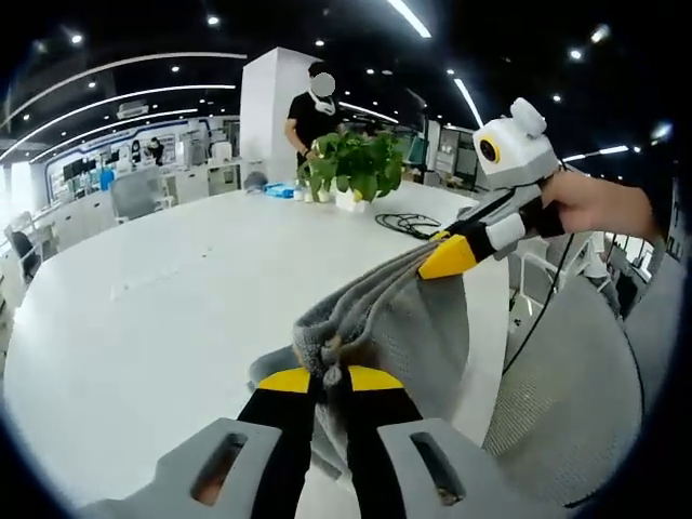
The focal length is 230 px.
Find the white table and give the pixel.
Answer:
(141, 314)

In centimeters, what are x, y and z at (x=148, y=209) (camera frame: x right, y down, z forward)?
(-198.4, -57.0, 171.1)

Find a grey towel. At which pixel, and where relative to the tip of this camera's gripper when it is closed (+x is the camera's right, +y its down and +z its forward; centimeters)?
(400, 324), offset (4.4, -0.9, 2.6)

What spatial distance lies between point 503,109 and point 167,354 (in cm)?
623.7

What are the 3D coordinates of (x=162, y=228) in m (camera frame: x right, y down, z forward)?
(-0.604, -0.121, 0.604)

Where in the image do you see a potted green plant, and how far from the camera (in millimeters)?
(351, 168), 710 millimeters

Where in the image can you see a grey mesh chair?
(573, 400)

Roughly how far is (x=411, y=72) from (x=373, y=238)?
4.896 meters

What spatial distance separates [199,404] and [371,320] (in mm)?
218

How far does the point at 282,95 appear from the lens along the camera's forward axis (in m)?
2.927

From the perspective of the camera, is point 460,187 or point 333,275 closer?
point 333,275

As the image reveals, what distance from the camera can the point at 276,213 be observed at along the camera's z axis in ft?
2.492

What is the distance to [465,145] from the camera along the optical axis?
190.30 inches

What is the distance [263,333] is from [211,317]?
94 mm

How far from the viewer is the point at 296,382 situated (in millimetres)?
91

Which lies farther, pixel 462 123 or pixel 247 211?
pixel 462 123

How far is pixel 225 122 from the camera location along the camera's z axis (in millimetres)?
4640

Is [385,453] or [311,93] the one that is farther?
[311,93]

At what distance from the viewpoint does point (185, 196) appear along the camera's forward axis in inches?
88.50

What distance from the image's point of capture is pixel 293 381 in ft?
0.302

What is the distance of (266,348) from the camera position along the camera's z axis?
276 millimetres
